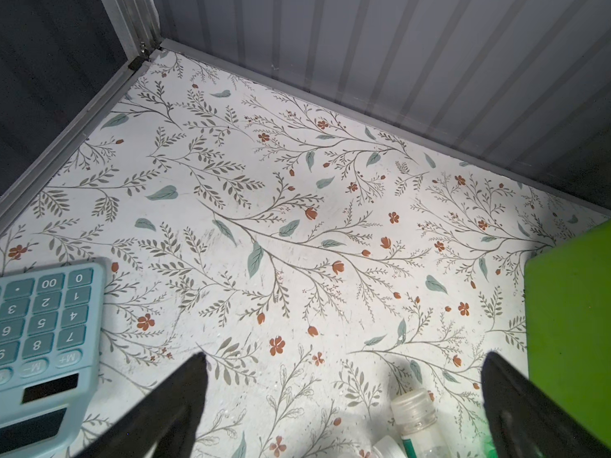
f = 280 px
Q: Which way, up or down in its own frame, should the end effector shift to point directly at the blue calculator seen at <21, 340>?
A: It's down.
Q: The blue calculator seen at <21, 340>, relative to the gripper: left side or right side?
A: Left, no doubt.
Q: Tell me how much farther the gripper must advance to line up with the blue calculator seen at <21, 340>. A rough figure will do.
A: 4 inches ahead.
